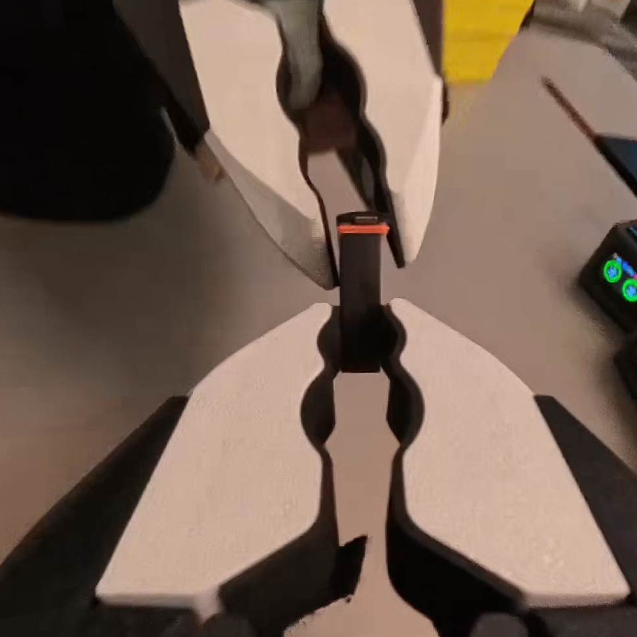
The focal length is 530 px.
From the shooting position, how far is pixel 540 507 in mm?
70

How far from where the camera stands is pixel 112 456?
8.5cm

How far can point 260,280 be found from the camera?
0.310 metres

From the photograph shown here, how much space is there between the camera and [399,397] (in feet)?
0.328

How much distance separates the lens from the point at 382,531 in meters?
0.218

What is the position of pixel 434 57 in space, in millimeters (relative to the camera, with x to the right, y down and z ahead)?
(36, -76, 156)

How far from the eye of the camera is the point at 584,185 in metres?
0.466

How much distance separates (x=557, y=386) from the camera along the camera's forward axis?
292mm

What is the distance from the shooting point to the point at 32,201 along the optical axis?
303 mm

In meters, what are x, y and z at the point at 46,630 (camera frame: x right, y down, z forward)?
(-0.030, 0.036, 0.061)

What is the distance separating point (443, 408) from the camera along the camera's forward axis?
0.090 metres

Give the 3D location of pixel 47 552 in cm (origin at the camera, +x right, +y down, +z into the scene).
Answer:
(-3.4, 3.1, 7.0)
